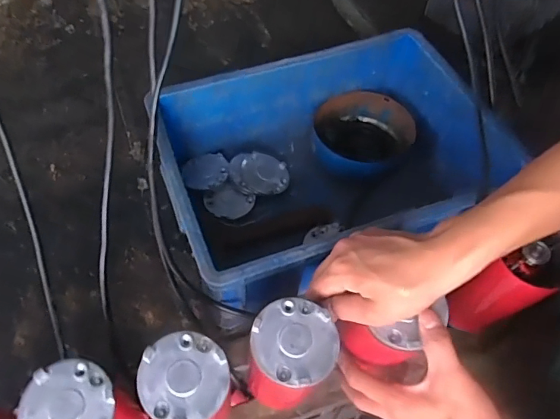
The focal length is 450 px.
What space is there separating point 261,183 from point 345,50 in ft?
0.731

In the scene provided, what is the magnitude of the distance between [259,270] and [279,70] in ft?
1.019

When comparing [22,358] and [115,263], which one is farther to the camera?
[115,263]

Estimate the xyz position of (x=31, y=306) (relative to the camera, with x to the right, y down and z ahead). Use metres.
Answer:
(-0.325, 0.127, 0.558)

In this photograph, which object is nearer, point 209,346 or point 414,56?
point 209,346

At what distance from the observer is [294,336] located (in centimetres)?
39.0

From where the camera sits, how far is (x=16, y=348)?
1.723 feet

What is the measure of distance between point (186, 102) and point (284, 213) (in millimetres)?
209

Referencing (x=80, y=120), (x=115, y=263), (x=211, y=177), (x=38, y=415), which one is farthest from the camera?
(x=80, y=120)

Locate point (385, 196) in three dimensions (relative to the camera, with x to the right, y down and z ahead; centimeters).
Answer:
(15.3, -1.9, 68.7)

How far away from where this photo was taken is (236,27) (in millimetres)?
924

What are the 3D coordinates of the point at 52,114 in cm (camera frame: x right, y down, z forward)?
(-39.0, -16.3, 74.2)

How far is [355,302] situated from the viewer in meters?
0.398

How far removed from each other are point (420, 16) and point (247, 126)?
52.3 cm

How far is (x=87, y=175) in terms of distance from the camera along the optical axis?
0.686 m

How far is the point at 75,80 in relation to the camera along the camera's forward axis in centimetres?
81.0

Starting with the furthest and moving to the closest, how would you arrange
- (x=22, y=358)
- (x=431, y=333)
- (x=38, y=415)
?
(x=22, y=358) > (x=431, y=333) > (x=38, y=415)

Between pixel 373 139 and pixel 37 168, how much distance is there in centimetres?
53.4

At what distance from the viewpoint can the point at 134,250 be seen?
24.12 inches

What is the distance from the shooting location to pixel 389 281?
1.235 feet

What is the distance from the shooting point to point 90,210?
25.97 inches

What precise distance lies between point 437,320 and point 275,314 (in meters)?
0.137
